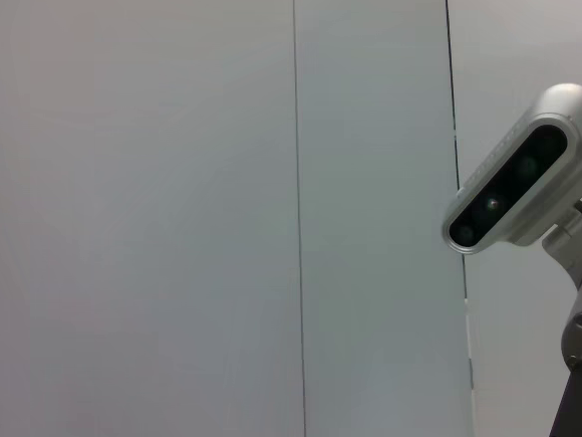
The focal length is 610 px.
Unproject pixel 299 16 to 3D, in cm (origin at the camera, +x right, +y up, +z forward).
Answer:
(0.9, 22.6, 69.0)

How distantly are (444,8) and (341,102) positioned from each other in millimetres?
316

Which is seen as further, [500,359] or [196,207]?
[500,359]

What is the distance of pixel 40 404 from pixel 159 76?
0.285 metres

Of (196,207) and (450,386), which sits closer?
(196,207)

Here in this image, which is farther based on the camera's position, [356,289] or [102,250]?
[356,289]

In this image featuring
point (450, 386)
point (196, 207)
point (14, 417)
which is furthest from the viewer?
point (450, 386)

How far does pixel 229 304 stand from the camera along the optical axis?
57.3 cm

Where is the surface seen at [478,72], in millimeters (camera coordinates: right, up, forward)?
(275, 214, 912)

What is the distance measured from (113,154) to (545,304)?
621 mm

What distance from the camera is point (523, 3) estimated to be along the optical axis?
883 mm

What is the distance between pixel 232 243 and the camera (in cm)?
58.4

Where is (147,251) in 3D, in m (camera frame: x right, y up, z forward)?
(-0.121, -0.028, 0.513)

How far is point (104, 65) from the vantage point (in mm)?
503

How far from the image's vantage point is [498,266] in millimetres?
882

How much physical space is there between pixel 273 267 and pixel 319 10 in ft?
1.020

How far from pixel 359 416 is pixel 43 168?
44.5 centimetres

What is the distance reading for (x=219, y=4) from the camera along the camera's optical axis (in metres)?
0.601

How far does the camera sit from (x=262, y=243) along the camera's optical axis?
0.613m

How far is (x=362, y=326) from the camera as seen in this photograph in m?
0.722

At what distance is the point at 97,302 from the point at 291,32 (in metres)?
0.369

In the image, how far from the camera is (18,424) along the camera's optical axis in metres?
0.427

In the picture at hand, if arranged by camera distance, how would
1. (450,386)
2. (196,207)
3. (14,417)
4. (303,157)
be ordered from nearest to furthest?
(14,417)
(196,207)
(303,157)
(450,386)
